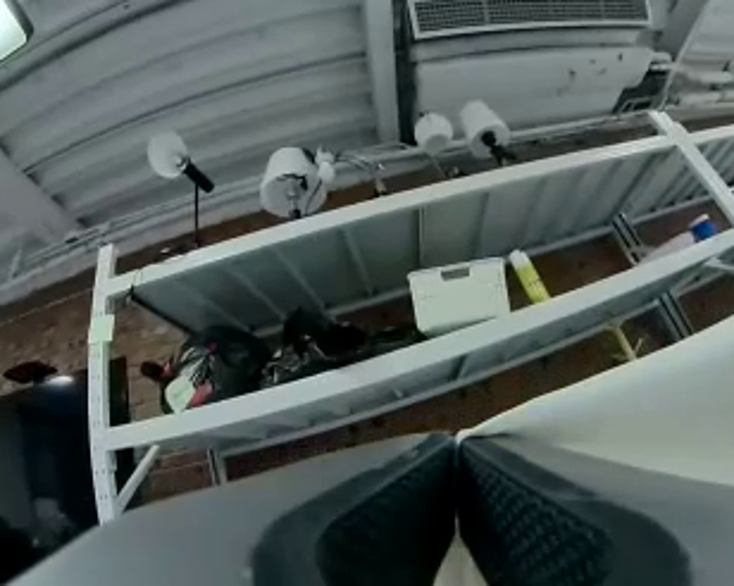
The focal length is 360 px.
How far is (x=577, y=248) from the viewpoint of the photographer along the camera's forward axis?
4.720 ft

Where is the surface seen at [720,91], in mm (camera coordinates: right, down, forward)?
(2250, -1319, 1395)

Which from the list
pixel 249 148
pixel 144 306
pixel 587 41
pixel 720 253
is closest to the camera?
pixel 720 253

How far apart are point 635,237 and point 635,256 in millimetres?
107

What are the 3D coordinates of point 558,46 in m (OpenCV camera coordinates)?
(0.836, -1.145, 1.261)

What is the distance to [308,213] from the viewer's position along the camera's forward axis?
1134 mm

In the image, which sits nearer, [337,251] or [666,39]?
[337,251]

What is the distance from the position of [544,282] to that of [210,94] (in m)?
1.73

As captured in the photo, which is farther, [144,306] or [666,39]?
[666,39]

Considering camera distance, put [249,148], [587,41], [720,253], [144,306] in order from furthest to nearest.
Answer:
[249,148] > [587,41] > [144,306] > [720,253]

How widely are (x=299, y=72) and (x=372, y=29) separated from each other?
44.5 cm

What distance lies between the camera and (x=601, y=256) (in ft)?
4.61

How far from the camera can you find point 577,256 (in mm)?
1426

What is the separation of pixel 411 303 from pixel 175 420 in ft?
3.09

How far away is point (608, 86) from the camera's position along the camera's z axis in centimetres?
141.5

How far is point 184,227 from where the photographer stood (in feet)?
5.83

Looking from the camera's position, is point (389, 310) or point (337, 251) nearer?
point (337, 251)

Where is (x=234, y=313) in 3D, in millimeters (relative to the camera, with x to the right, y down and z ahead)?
(-471, 75, 1291)

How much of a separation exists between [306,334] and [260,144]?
4.597 feet

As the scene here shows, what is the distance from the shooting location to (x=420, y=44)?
1223mm

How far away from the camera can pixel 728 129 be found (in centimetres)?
87.4

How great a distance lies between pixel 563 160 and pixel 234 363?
107.1cm

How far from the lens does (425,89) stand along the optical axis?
1.36m
